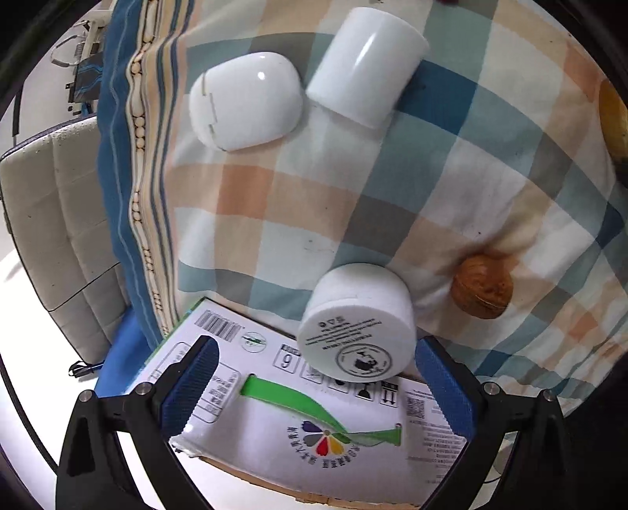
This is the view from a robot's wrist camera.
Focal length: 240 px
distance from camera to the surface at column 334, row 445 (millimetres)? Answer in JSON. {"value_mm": 113}
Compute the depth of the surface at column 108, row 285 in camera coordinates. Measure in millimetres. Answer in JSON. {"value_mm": 517}
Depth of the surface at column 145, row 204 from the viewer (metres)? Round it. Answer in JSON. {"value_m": 0.12}
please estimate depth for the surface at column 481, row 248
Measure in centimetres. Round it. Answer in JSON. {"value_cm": 9}
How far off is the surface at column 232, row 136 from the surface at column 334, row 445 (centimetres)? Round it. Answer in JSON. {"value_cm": 17}
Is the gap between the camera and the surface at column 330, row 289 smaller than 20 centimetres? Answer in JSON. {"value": true}
